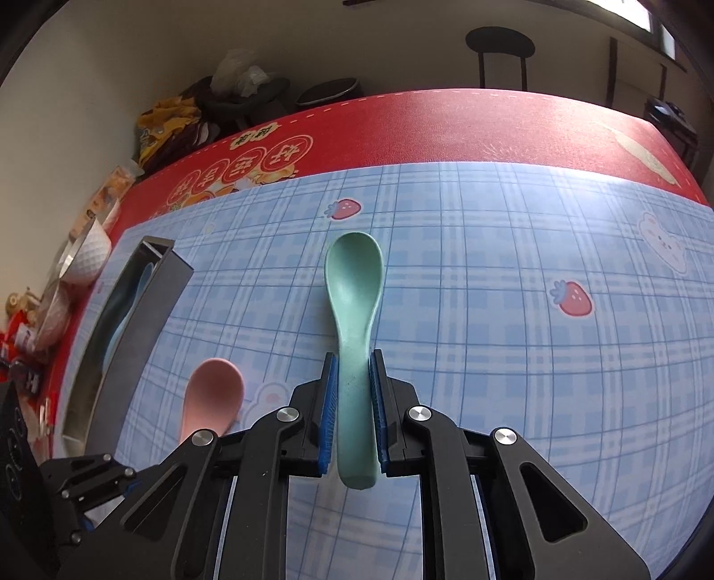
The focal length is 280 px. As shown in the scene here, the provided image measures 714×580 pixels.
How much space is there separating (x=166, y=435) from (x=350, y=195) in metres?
0.254

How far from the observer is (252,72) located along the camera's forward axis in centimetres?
67.4

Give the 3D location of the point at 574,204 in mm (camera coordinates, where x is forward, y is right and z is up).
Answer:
(156, 176, 73)

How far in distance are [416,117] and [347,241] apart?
0.219 metres

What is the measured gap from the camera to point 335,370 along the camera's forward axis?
0.110 metres

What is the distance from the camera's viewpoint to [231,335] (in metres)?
0.190

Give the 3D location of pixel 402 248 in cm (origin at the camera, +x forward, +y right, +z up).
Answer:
(18.2, 3.4, 3.2)

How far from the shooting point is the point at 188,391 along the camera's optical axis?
0.146 meters

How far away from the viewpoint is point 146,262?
10.13 inches

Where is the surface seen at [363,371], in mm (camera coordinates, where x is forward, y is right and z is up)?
(119, 5, -33)

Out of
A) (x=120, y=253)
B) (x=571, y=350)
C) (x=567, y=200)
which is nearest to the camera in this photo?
(x=571, y=350)

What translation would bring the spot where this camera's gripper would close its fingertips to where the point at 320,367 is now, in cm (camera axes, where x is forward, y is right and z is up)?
(2.9, -1.9, -0.5)

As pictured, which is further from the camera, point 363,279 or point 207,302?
point 207,302

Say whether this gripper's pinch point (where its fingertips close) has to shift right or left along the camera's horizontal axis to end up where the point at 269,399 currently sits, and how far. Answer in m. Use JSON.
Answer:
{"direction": "left", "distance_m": 0.052}

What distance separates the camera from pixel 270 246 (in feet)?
0.734

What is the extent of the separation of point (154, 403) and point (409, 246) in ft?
0.805

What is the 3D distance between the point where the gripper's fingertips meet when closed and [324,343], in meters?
0.041

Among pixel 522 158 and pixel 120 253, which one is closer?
pixel 522 158

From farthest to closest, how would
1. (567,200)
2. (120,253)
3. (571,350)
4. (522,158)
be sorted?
(120,253)
(522,158)
(567,200)
(571,350)

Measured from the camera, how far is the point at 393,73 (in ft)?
2.574

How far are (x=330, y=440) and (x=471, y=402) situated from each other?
0.274ft

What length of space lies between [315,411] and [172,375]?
17.9cm

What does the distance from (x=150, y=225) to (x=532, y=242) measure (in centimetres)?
50.7

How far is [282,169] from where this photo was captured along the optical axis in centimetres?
28.7

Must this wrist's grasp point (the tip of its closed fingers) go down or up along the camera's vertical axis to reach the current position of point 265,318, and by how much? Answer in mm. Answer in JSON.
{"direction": "up", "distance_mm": 21}

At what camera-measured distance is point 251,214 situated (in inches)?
10.15
